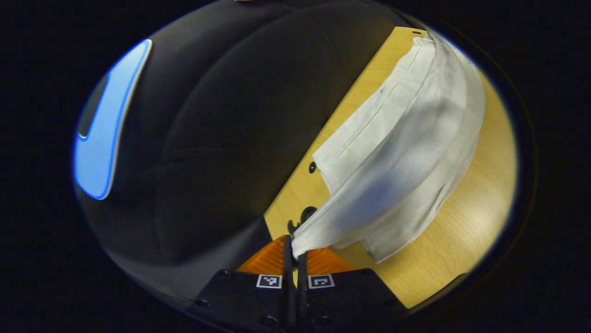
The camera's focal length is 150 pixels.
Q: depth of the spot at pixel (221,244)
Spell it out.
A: thirty-two centimetres
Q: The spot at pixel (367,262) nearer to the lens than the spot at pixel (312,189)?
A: yes
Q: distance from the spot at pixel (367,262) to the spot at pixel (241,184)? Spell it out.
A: twenty-eight centimetres
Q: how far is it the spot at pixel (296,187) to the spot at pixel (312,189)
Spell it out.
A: five centimetres
